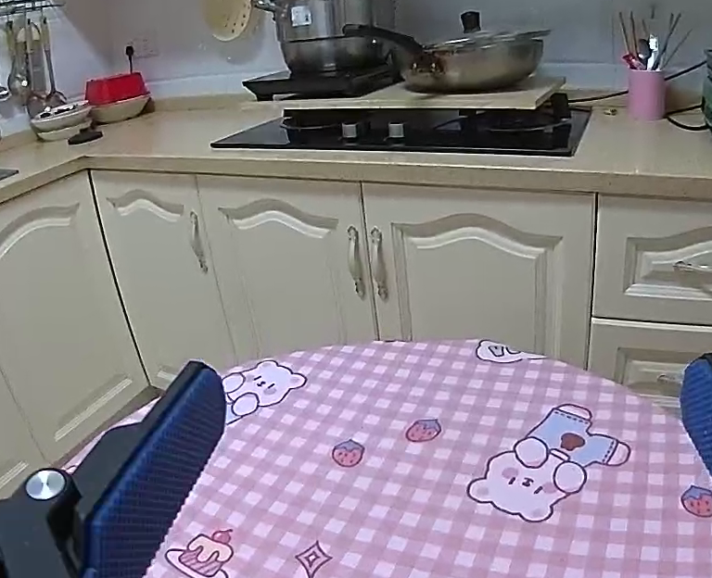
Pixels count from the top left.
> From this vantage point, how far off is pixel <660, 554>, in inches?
Pixel <660, 554> is at a depth of 12.3 inches.
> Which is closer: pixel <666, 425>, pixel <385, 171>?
Looking at pixel <666, 425> and pixel <385, 171>, the camera sits closer to pixel <666, 425>.
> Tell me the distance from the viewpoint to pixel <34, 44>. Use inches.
The z-distance from the camera to pixel <34, 44> is 63.9 inches.
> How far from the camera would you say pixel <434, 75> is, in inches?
The estimated depth of pixel <434, 75> from the camera is 40.0 inches.
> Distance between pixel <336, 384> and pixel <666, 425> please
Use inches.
Taking depth into account, pixel <336, 384> and pixel <666, 425> are 11.9 inches apart.
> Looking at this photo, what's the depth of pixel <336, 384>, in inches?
The estimated depth of pixel <336, 384> from the camera is 21.7 inches.
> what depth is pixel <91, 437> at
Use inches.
The camera's distance to pixel <91, 437> comes out to 57.8 inches.
